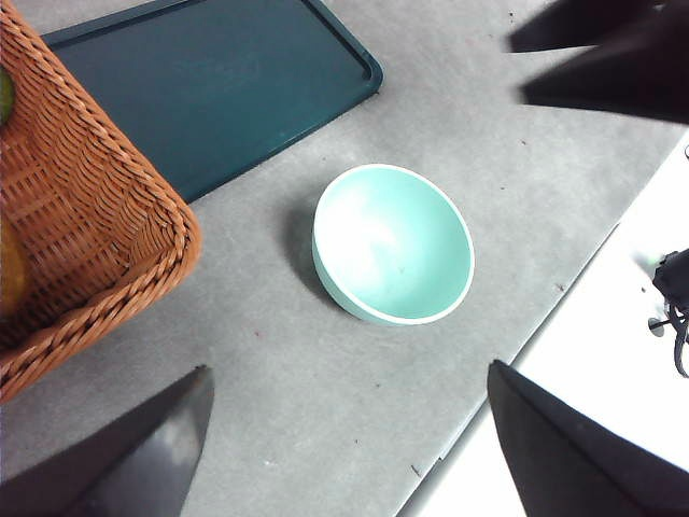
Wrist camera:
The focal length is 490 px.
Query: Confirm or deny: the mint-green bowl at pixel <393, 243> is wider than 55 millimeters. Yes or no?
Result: yes
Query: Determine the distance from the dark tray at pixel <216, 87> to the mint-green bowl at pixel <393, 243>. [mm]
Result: 191
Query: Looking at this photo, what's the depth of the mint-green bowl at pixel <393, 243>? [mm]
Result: 404
